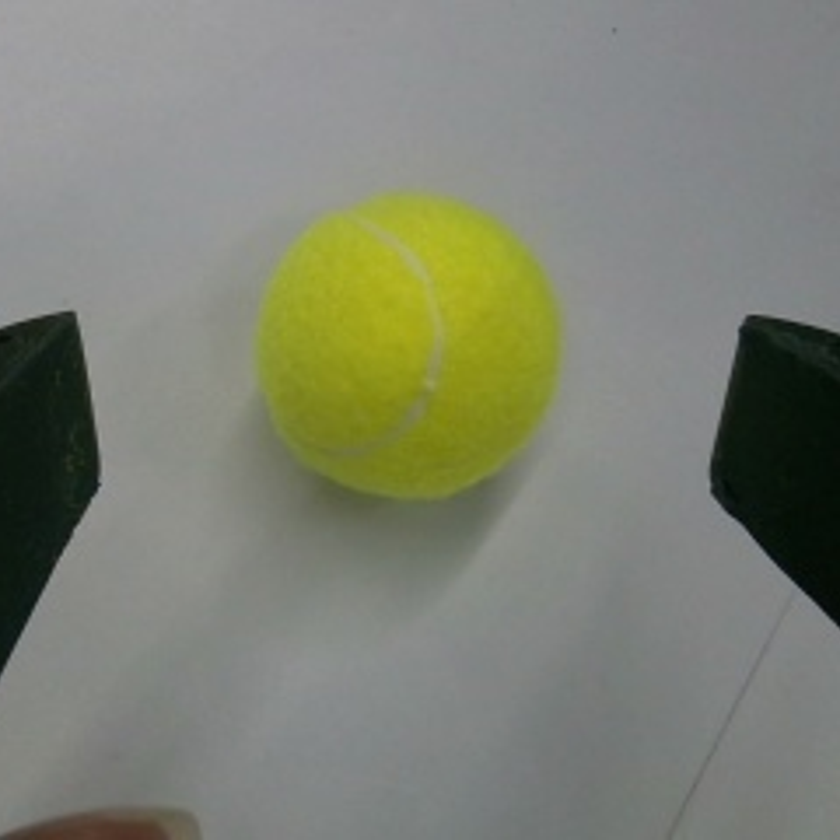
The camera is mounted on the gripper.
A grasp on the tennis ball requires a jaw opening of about 6 cm.
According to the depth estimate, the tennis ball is 14 cm from the camera.
